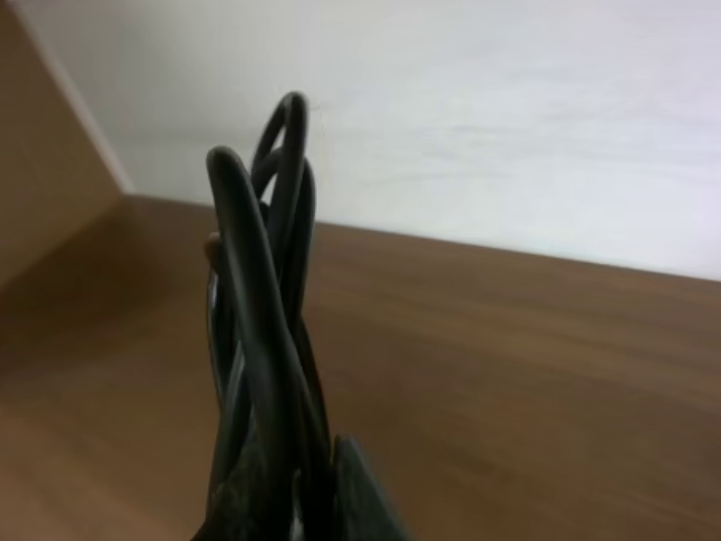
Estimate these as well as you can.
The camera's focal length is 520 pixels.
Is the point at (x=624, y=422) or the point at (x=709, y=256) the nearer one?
the point at (x=624, y=422)
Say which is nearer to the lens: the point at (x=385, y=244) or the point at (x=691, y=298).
the point at (x=691, y=298)
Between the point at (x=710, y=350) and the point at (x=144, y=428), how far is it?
about 52.3 centimetres
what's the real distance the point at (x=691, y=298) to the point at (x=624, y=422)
about 15.8 centimetres
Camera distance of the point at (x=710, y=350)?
about 45.5 centimetres
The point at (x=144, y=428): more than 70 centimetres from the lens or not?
nope
